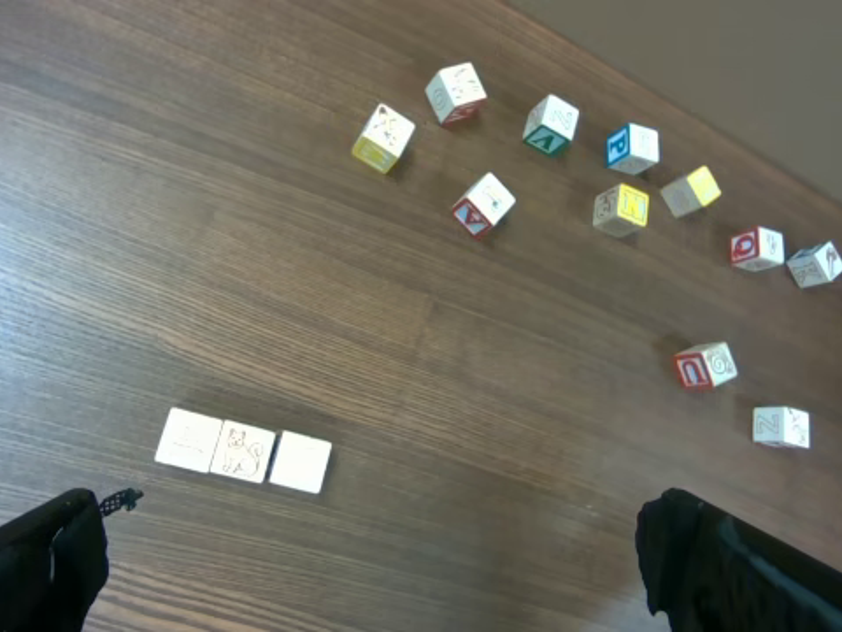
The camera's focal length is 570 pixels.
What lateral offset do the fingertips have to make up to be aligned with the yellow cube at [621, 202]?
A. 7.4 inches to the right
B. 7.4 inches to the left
A.
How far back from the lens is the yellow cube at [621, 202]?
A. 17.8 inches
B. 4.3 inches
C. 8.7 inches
A.
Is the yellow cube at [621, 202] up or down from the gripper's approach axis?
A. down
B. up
A.
